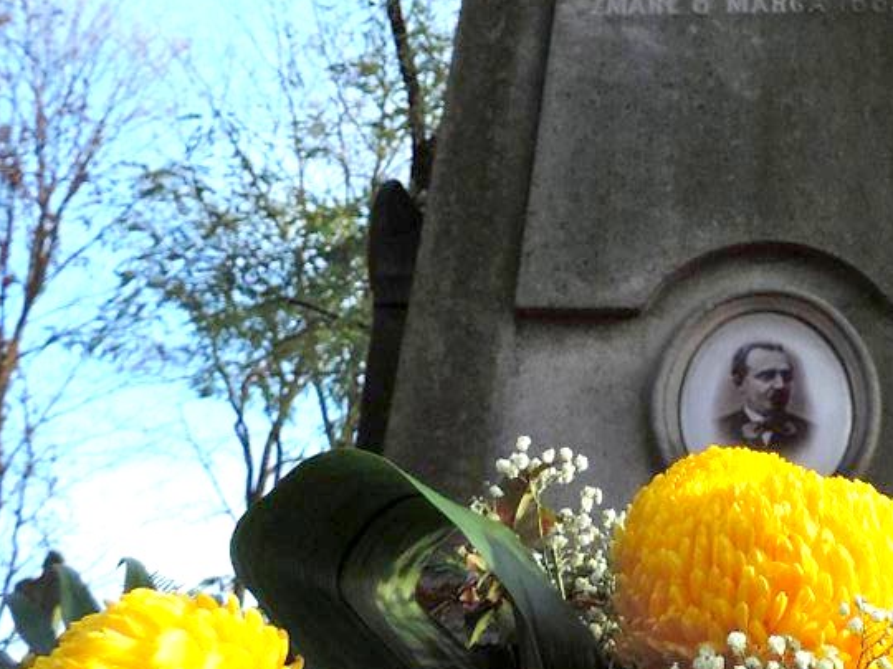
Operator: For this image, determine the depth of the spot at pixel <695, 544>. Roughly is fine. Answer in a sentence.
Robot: The depth of the spot at pixel <695, 544> is 86 centimetres.
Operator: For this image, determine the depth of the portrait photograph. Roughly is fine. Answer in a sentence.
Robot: The depth of the portrait photograph is 167 centimetres.
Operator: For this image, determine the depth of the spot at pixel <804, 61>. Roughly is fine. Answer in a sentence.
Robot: The depth of the spot at pixel <804, 61> is 179 centimetres.
